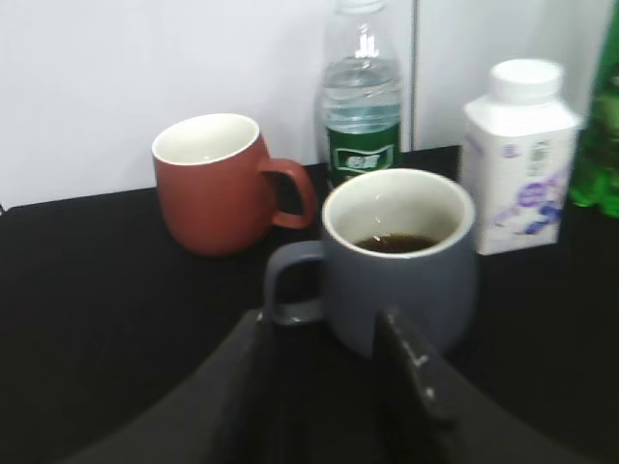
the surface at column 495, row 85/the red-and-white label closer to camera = red-and-white label not found
